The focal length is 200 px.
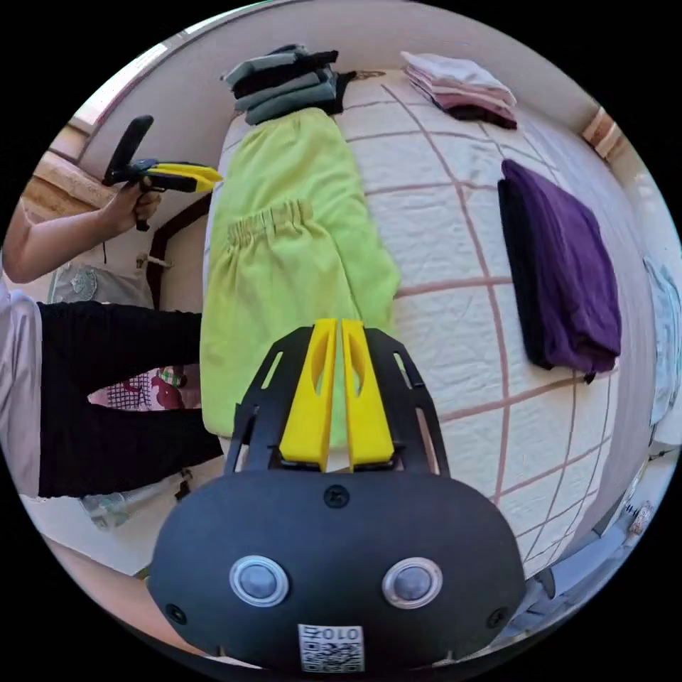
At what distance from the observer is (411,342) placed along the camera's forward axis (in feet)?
0.65

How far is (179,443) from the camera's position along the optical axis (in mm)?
310

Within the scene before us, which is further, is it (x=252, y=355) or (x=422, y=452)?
(x=252, y=355)

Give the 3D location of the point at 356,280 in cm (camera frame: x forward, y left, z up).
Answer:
(19.0, -1.4, 6.8)

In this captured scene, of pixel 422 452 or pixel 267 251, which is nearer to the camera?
pixel 422 452

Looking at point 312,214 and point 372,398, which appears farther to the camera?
point 312,214

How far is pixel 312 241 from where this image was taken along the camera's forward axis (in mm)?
196

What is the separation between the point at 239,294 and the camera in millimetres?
218

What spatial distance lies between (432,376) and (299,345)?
0.15m

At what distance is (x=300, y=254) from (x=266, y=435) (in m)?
0.18

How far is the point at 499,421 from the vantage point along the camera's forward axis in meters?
0.18

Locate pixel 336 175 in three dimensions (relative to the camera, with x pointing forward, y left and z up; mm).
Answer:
(190, 7, 215)

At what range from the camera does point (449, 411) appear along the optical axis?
0.19m

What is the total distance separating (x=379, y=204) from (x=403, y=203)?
1.24 inches

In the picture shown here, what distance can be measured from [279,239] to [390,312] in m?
0.15

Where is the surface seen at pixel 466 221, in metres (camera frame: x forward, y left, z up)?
(0.189, -0.155, 0.159)

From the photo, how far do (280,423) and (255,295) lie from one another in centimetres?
18.1

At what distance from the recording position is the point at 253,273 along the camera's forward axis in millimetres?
209

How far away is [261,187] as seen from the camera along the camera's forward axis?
0.21 meters

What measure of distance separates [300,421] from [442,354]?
174 millimetres

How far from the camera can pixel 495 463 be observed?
0.17 metres
